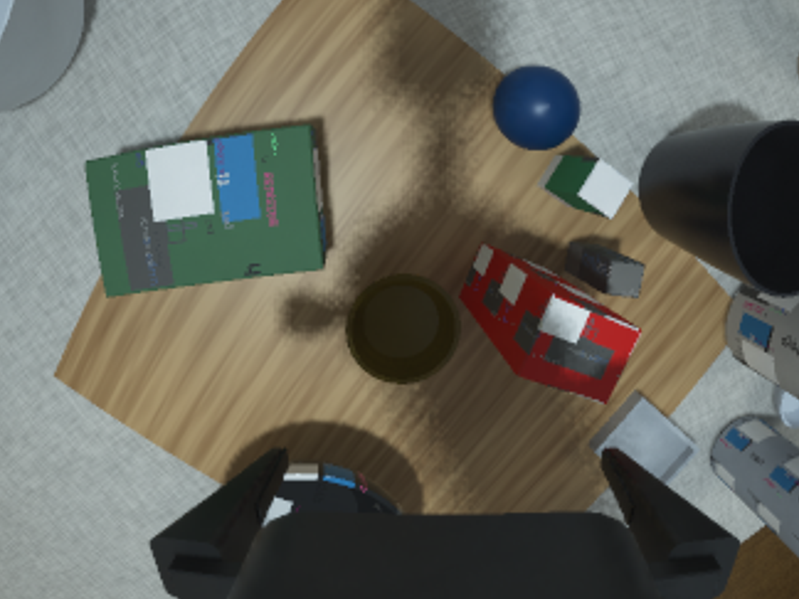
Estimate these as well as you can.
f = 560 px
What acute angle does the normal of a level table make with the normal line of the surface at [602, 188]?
Roughly 1°.
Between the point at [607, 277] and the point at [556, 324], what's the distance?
Roughly 7 cm.
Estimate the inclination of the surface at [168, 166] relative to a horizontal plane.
Roughly 0°.
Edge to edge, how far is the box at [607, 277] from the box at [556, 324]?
Roughly 1 cm.
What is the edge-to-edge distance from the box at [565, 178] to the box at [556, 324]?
Roughly 4 cm.
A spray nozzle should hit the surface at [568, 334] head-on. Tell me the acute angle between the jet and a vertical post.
Roughly 0°.
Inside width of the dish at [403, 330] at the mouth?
Roughly 5 cm.
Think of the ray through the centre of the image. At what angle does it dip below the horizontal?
Roughly 74°.
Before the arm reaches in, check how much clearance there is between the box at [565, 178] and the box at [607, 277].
Roughly 2 cm.
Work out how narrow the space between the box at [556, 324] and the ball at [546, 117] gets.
Roughly 5 cm.
